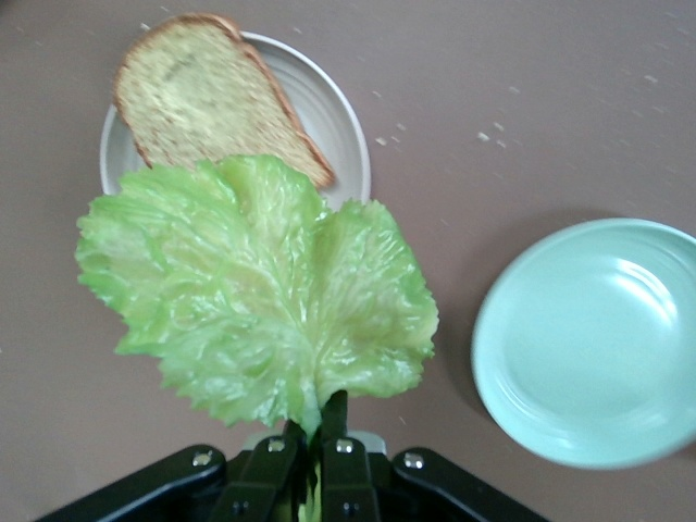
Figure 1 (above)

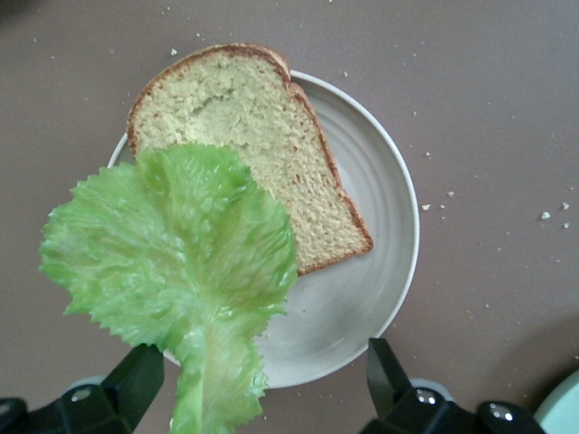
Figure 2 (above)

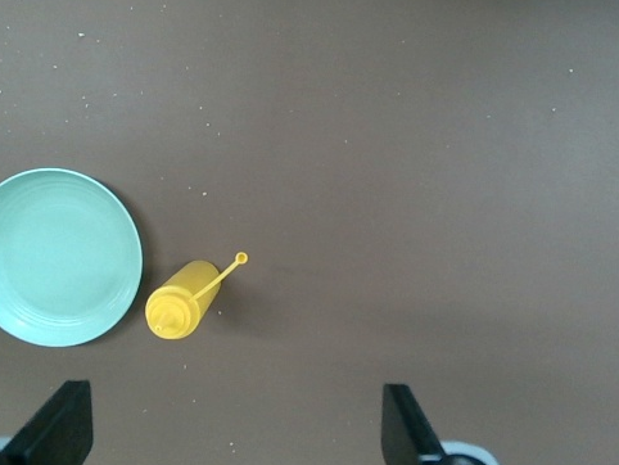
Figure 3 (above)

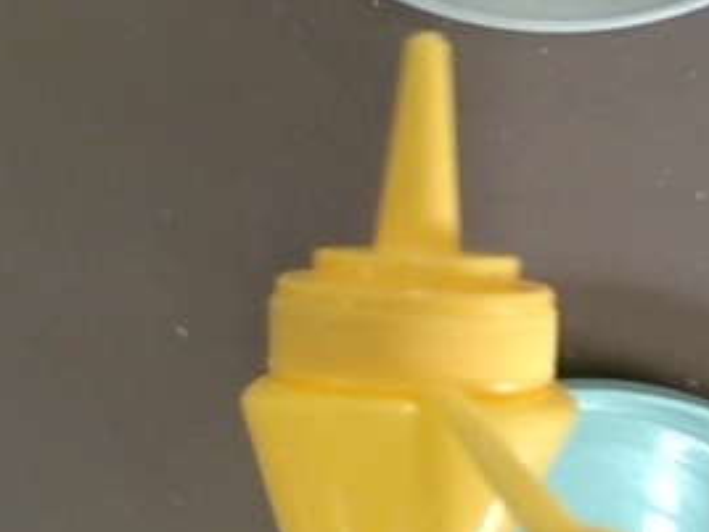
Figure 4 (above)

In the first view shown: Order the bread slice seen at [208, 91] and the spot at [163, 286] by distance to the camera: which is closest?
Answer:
Should be the spot at [163, 286].
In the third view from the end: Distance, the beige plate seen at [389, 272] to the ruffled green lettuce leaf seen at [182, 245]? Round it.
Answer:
Estimated: 13 centimetres.
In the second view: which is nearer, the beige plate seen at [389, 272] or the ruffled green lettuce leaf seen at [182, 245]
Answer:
That would be the ruffled green lettuce leaf.
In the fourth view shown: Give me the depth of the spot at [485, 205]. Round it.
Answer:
Approximately 31 centimetres.
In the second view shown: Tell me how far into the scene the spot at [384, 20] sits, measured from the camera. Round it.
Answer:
The spot at [384, 20] sits about 22 centimetres away.
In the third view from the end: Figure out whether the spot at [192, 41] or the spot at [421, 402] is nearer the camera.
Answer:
Looks like the spot at [421, 402].
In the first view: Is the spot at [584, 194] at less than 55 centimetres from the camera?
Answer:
Yes
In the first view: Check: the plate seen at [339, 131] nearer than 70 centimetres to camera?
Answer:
Yes
